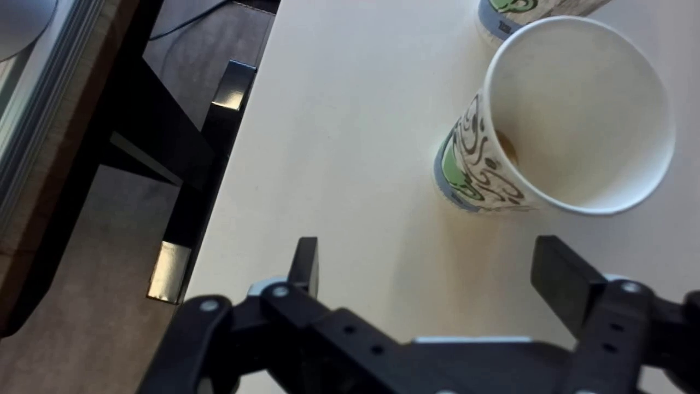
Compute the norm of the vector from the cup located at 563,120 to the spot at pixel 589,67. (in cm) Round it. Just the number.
4
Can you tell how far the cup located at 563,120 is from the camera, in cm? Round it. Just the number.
23
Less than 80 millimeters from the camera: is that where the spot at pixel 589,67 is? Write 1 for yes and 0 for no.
0
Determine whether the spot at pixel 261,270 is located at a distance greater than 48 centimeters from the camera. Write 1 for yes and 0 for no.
0
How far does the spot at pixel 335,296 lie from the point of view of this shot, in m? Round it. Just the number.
0.26
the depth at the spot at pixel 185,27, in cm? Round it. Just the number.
120
